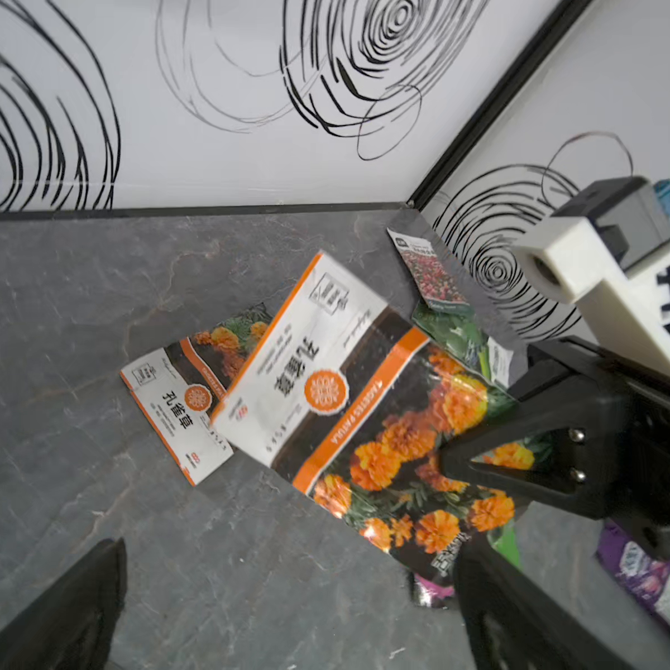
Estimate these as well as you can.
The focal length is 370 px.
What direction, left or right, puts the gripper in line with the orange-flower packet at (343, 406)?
Right.
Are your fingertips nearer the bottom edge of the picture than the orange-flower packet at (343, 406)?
Yes.
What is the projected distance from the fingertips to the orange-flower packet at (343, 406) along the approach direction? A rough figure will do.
10 centimeters.
